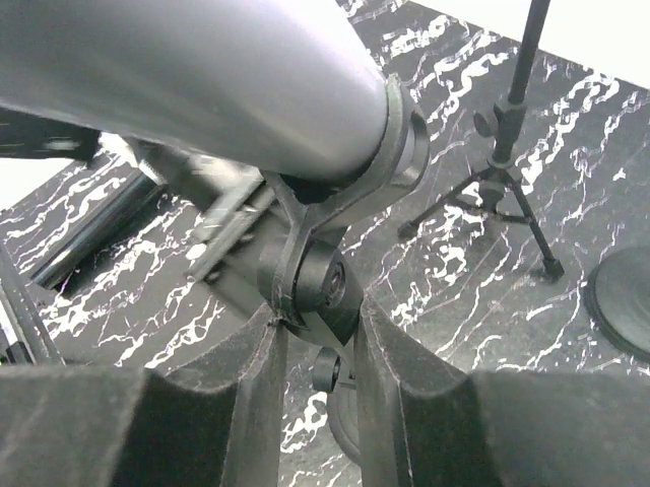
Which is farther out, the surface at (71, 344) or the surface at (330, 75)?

the surface at (71, 344)

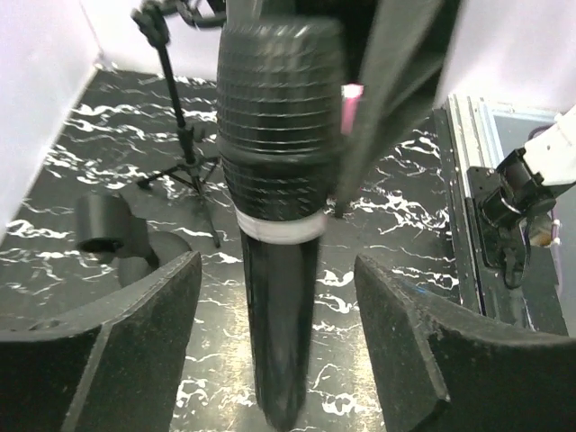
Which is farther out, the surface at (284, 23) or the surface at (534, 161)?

the surface at (534, 161)

